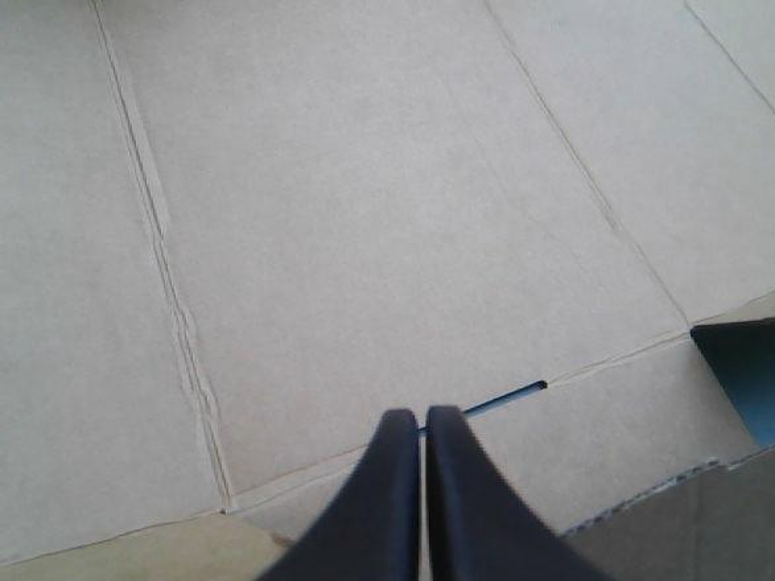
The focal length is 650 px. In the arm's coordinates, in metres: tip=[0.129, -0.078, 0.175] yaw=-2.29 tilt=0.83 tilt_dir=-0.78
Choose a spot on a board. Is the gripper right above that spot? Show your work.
Board: pixel (398, 198)
Going straight down, the gripper lands at: (402, 527)
Gap right in the image ≈ 0.000 m
Gap up in the image ≈ 0.133 m
Image right, in the arm's axes = (cos(yaw), sin(yaw)) = (cos(-2.29), sin(-2.29)) = (-0.659, -0.752)
Image up, in the arm's axes = (-sin(yaw), cos(yaw)) = (0.752, -0.659)
Move = gap right · image right + gap up · image up = 0.000 · (-0.659, -0.752) + 0.133 · (0.752, -0.659) = (0.100, -0.088) m
New position = tip + move = (0.129, -0.078) + (0.100, -0.088) = (0.229, -0.166) m
Length of the move = √(0.100² + (-0.088)²) = 0.133 m
Lined up (within 0.02 m)? 0.133 ≥ 0.02, so no
